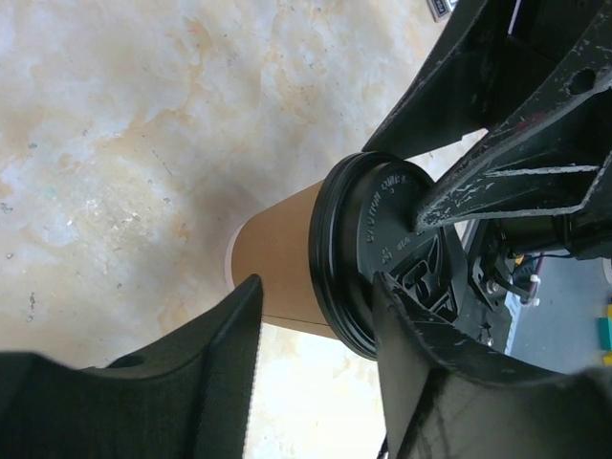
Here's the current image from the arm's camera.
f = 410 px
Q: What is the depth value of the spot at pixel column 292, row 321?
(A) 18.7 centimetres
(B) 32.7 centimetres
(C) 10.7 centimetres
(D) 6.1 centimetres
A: A
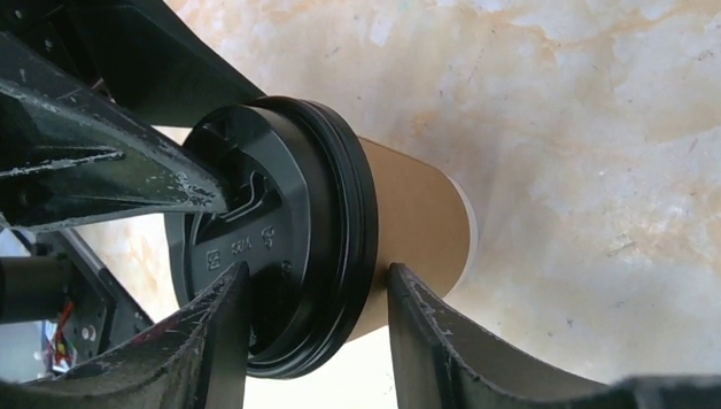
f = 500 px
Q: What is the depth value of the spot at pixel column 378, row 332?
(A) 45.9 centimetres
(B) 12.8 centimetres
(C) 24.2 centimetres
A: C
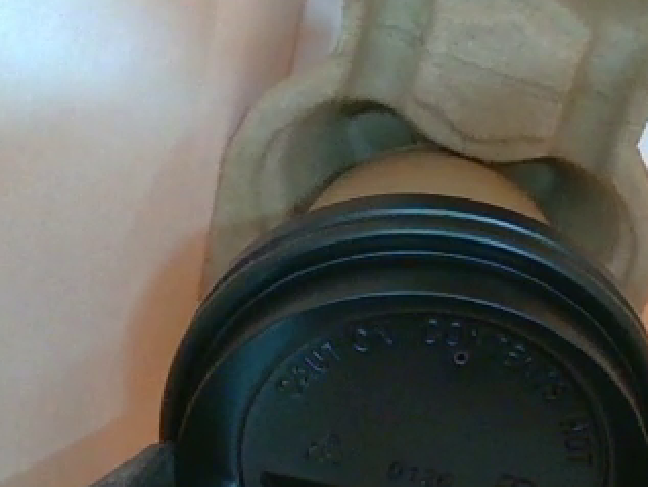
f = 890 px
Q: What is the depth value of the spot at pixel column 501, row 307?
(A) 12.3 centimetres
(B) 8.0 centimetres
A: A
